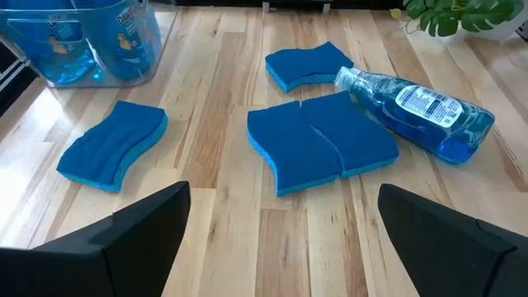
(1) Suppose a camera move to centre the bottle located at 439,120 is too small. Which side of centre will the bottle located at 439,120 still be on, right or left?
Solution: right
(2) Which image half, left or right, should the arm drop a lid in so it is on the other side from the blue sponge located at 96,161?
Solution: right
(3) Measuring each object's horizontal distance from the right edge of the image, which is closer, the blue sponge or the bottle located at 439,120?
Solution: the bottle
